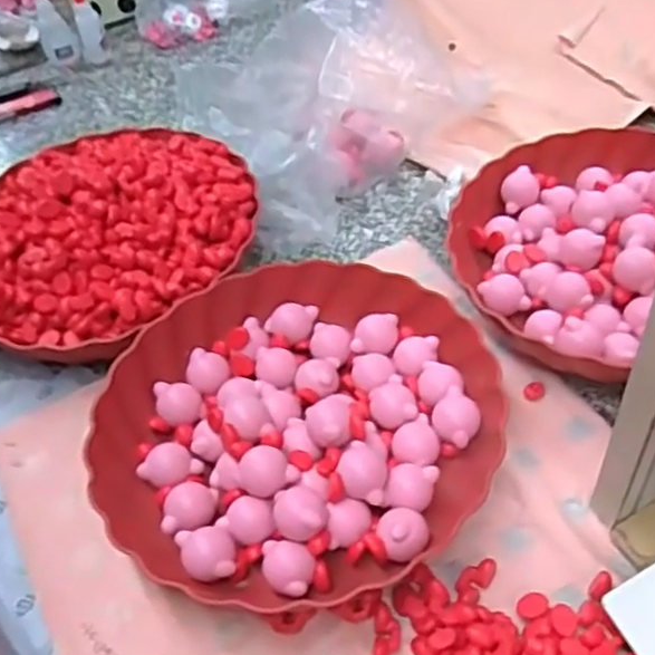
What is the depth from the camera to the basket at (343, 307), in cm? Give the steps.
Opposite edges: (84, 445), (506, 445)
True size parallel to the image plane ≈ 26.4 cm
Size in pixels = 506 − 84 = 422 px
Focal length ≈ 740 px
Depth = focal length × true size ÷ size in pixels = 740 × 26.4 ÷ 422 = 46.3 cm
